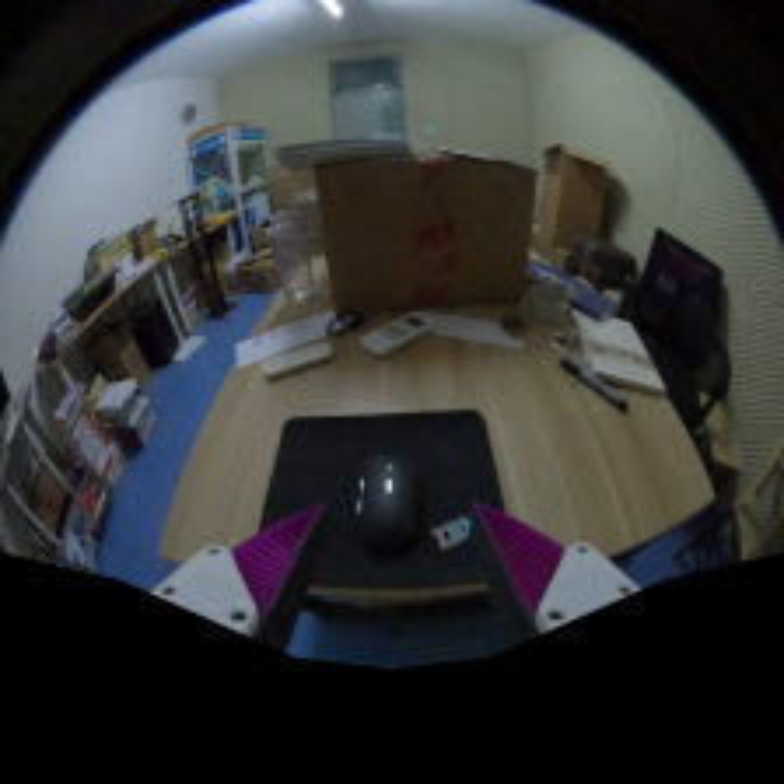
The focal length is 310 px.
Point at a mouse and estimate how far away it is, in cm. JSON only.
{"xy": [386, 505], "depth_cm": 26.1}
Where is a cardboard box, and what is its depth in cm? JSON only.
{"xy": [453, 229], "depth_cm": 48.6}
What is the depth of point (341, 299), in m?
0.563
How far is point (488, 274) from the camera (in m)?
0.557
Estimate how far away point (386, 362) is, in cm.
48.3
